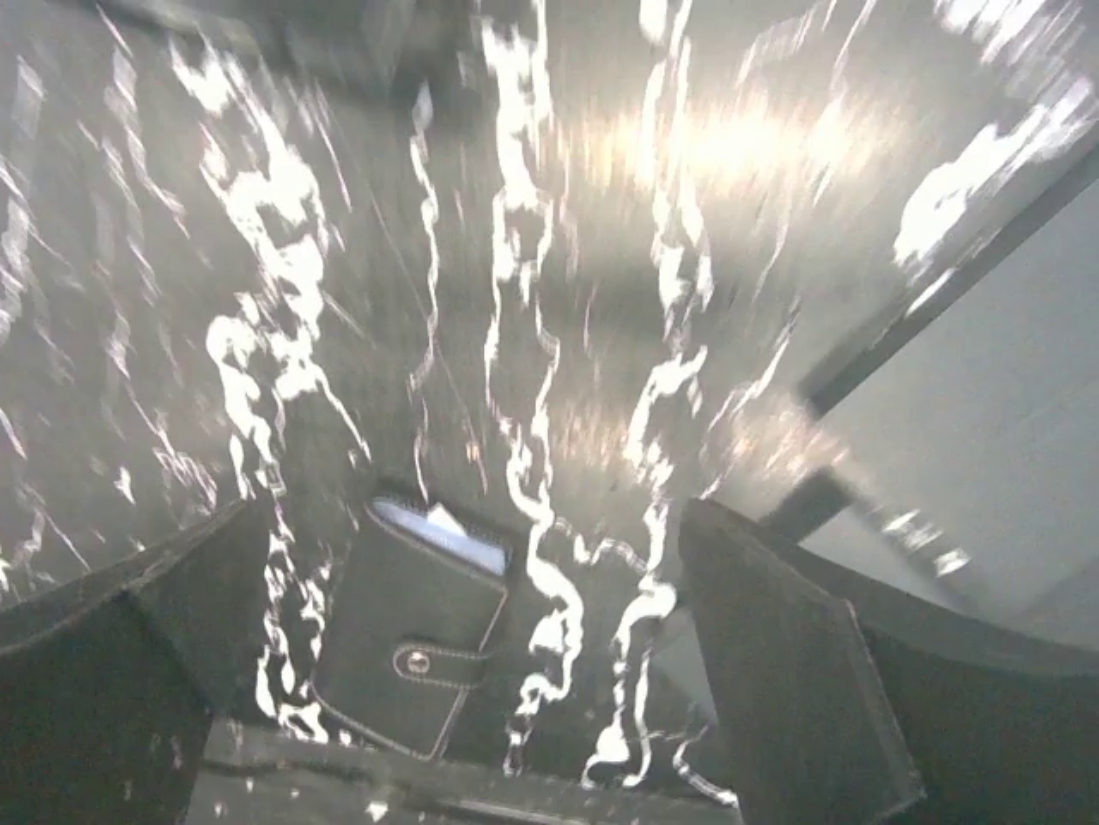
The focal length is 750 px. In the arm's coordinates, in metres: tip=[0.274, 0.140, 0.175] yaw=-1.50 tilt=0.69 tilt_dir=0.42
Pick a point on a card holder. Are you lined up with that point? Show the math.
Card holder: at (412, 631)
Where the gripper would land if lowered straight down: (582, 378)
Gap right in the picture ≈ -0.078 m
Gap up in the picture ≈ -0.125 m
Picture right, in the arm's axes = (cos(yaw), sin(yaw)) = (cos(-1.50), sin(-1.50)) = (0.071, -0.997)
Picture up, in the arm's axes = (-sin(yaw), cos(yaw)) = (0.997, 0.071)
Move = gap right * picture right + gap up * picture up = -0.078 * (0.071, -0.997) + (-0.125) * (0.997, 0.071) = (-0.130, 0.069) m
New position = tip + move = (0.274, 0.140) + (-0.130, 0.069) = (0.144, 0.209) m
Length of the move = sqrt((-0.130)^2 + 0.069^2) = 0.147 m
Lined up (within 0.02 m)? 0.147 >= 0.02, so no
